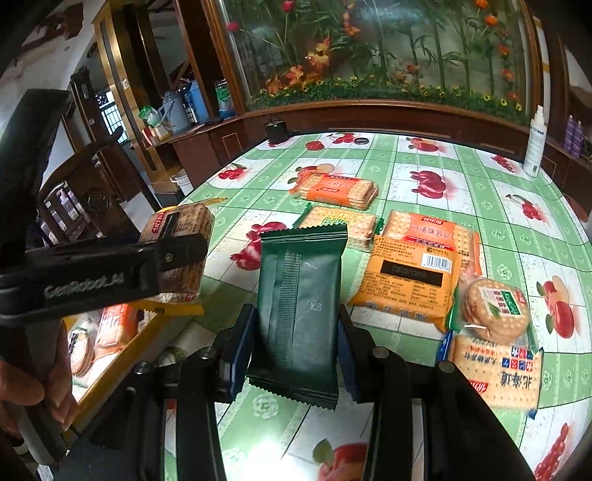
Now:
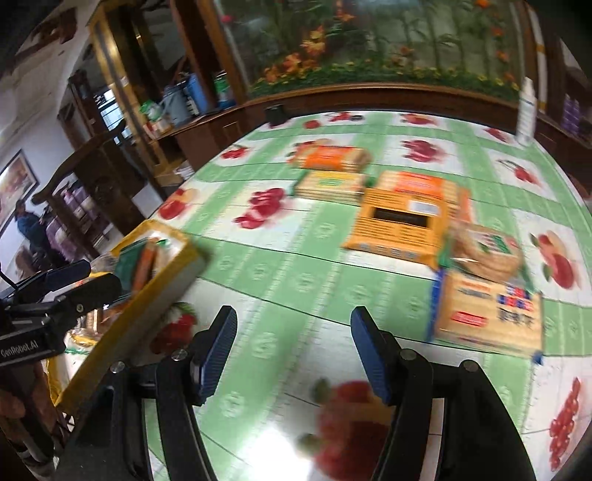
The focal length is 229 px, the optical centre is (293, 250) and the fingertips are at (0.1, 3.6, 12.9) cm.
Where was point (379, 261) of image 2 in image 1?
[386, 320]
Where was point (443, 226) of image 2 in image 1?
[453, 282]
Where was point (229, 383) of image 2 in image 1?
[230, 439]
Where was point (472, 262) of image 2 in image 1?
[482, 328]
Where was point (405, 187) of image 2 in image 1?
[415, 234]
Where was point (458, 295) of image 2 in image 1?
[465, 361]
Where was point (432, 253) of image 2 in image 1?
[442, 315]
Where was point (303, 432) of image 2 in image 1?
out of view
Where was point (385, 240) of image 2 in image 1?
[394, 300]
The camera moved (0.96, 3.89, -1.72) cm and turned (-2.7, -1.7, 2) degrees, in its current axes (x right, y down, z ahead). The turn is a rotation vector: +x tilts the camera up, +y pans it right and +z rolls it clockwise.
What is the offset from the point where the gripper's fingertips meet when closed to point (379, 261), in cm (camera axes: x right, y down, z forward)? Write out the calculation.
Match in image 1: (386, 320)
Lens distortion: too large to triangulate
Depth: about 19.8 cm
Right of the camera: about 7.8 cm
Down from the camera: about 1.0 cm
From the fingertips = (right, down, depth) - fingertips = (7.8, 1.0, 19.8) - (0.1, 3.6, 12.9) = (7.7, -2.6, 6.9) cm
Is that point where the fingertips would close? no
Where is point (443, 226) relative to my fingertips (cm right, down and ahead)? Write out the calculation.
Match in image 1: (453, 282)
Lens distortion: too large to triangulate
Depth: about 18.0 cm
Right of the camera: about 14.0 cm
Down from the camera: about -2.2 cm
From the fingertips = (right, down, depth) - fingertips = (14.0, -2.2, 18.0) - (0.1, 3.6, 12.9) = (13.9, -5.8, 5.1) cm
Is that point where the fingertips would close? no
